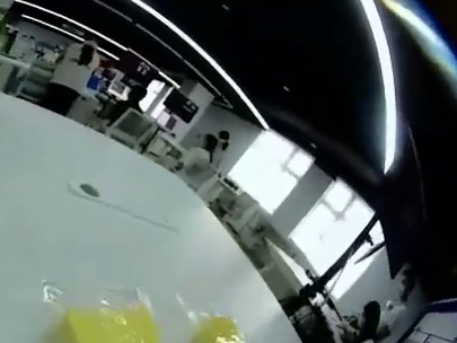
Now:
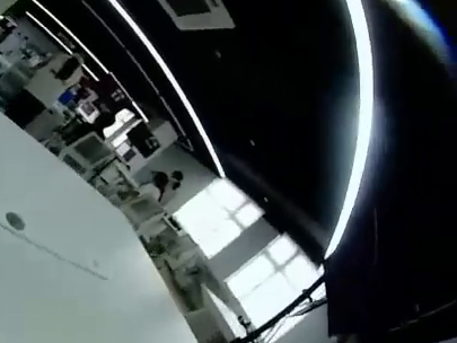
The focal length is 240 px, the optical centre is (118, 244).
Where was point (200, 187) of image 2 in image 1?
[248, 143]
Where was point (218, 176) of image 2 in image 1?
[262, 129]
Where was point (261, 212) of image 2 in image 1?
[312, 159]
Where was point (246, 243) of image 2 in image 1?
[303, 193]
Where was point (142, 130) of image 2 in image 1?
[177, 96]
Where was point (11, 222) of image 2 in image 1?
[87, 192]
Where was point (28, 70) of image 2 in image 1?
[48, 66]
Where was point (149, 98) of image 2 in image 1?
[174, 64]
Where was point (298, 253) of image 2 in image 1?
[354, 197]
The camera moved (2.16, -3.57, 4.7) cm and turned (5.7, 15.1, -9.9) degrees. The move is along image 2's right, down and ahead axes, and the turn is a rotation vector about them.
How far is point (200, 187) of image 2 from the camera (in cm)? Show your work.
In image 1: (248, 143)
Lens distortion: too large to triangulate
Depth by eye ≈ 577.1 cm
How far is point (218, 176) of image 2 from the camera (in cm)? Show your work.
In image 1: (262, 129)
Lens distortion: too large to triangulate
Depth by eye ≈ 564.0 cm
